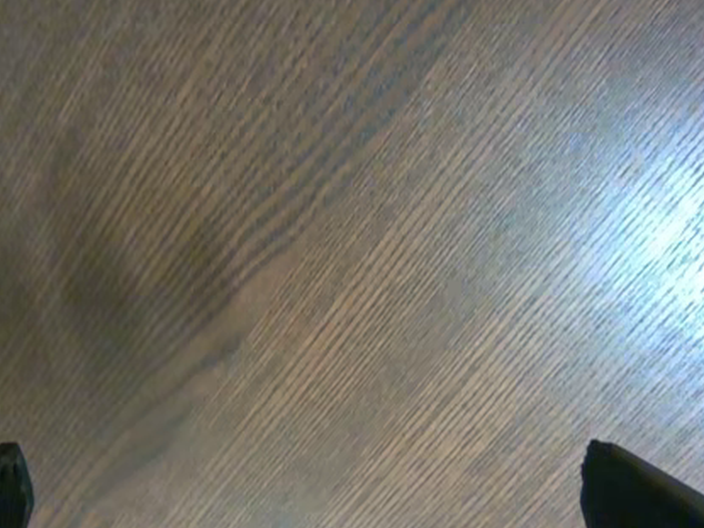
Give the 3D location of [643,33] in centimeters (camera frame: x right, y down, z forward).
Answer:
(9.2, -7.3, 18.5)

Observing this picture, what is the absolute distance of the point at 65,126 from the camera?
0.186 meters

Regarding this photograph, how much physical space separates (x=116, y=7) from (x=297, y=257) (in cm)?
10.5

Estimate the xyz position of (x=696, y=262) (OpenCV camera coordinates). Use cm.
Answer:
(11.7, 0.0, 20.0)

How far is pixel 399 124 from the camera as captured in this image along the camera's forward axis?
188 mm

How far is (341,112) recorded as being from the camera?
0.613 ft

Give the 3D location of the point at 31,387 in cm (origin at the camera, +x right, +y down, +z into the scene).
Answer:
(-12.7, 4.9, 20.4)

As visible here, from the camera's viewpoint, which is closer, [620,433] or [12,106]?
[12,106]

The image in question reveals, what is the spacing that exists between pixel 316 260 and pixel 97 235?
81mm

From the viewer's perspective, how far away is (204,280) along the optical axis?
0.648 ft

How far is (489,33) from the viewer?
18.3 cm

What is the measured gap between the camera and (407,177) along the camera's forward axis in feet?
0.629

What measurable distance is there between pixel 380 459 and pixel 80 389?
12.0 centimetres

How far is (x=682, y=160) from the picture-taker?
19.3 centimetres

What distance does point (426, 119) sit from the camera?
188 millimetres

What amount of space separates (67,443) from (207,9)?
0.568 feet

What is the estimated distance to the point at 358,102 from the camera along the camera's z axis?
18.6 cm

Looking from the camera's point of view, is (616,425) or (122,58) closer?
(122,58)

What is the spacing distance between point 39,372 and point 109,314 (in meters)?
0.039

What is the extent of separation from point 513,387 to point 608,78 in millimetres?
110

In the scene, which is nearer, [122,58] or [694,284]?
[122,58]
